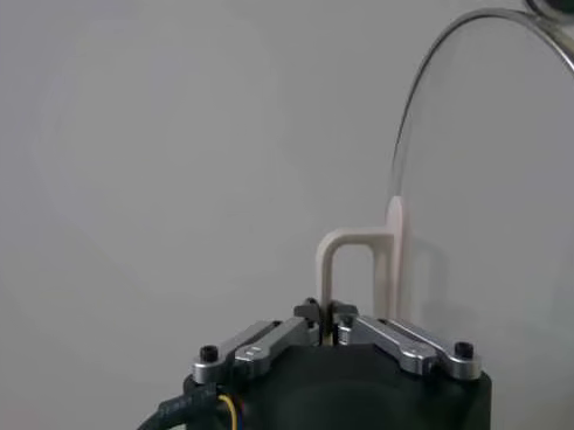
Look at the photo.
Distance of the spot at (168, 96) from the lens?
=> 54.9 cm.
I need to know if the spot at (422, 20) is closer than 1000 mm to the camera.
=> Yep
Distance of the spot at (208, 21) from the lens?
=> Approximately 53.0 cm.
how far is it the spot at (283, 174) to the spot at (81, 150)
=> That's roughly 30.3 cm.
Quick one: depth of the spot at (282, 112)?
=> Roughly 52.9 cm from the viewpoint.
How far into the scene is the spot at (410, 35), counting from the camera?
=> 49.6 cm.
